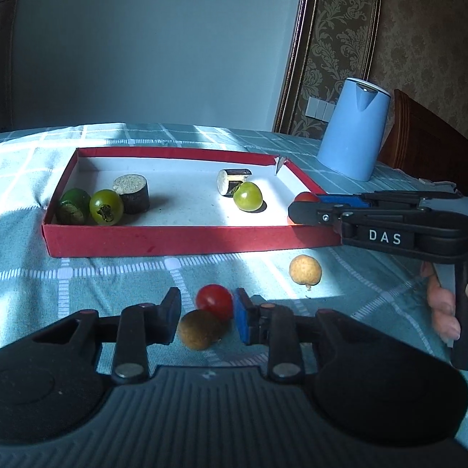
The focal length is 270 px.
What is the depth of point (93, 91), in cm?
96.2
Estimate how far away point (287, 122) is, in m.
1.030
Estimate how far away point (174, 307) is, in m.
0.119
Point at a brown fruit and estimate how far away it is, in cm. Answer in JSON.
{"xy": [201, 329], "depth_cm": 15.3}
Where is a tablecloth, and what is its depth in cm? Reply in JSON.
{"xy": [0, 273], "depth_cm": 16.8}
